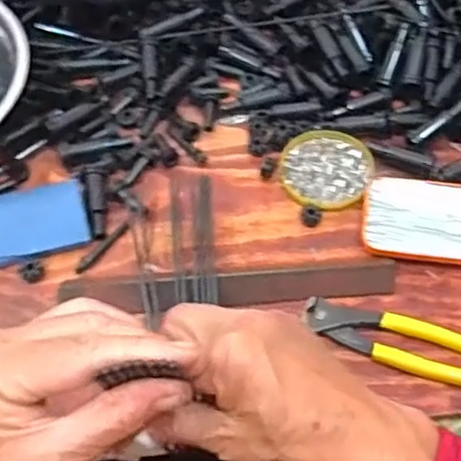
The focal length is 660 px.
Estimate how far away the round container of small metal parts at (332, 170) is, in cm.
61.1
